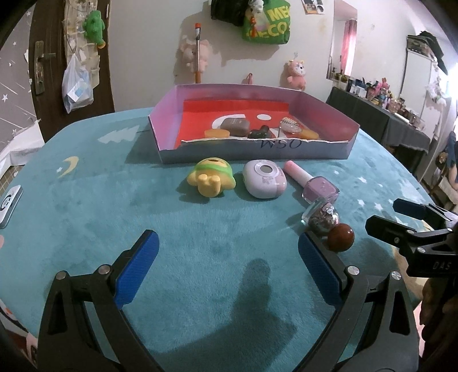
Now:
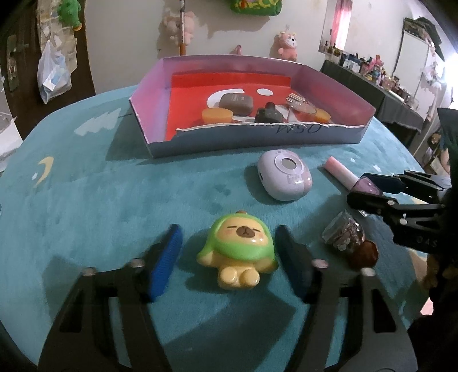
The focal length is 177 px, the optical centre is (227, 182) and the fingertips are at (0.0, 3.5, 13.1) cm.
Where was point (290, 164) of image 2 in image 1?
[267, 169]
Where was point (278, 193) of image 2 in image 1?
[255, 191]
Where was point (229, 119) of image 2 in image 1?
[226, 137]
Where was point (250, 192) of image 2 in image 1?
[234, 191]
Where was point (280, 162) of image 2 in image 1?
[258, 168]
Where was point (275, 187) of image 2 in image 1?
[252, 186]
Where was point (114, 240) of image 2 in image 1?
[124, 219]
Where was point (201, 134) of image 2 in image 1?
[200, 145]
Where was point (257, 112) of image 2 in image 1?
[250, 132]
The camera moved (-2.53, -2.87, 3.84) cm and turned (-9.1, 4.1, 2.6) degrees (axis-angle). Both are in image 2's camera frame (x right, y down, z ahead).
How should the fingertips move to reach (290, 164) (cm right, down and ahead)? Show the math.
Match in image 1: (267, 169)
Lens distortion: small
Without the rotation = (267, 169) rotated by (9.1, -4.1, -2.6) degrees = (253, 139)
Shift in x = 253 - 290 = -37 px
Pixels from centre = 253 - 227 = 26 px
Depth = (focal length * move right - pixels from centre * move ahead) / shift = (177 * (-2.53) - 26 * 3.84) / (-37) = (-447.81 - 99.84) / (-37) = -547.65 / (-37) = 14.8 cm
Right of the camera ~ 5.6 cm
Down from the camera ~ -1.6 cm
Offset = (right, down, depth) - fingertips = (5.6, -1.6, 14.8) - (0.0, 3.5, 13.1) = (5.6, -5.1, 1.7) cm
If I closed now, would that point be between the fingertips? no
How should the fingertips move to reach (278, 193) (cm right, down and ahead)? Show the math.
Match in image 1: (255, 191)
Lens distortion: small
Without the rotation = (255, 191) rotated by (9.1, -4.1, -2.6) degrees = (242, 162)
Shift in x = 242 - 278 = -36 px
Pixels from centre = 242 - 227 = 15 px
Depth = (focal length * move right - pixels from centre * move ahead) / shift = (177 * (-2.53) - 15 * 3.84) / (-36) = (-447.81 - 57.6) / (-36) = -505.41 / (-36) = 14.0 cm
Right of the camera = (x - centre x) * depth / focal length = (278 - 227) * 14.0 / 177 = 4.0 cm
Down from the camera = (y - centre y) * depth / focal length = (193 - 182) * 14.0 / 177 = 0.9 cm
Offset = (right, down, depth) - fingertips = (4.0, 0.9, 14.0) - (0.0, 3.5, 13.1) = (4.0, -2.6, 0.9) cm
If I closed now, would that point be between the fingertips? no
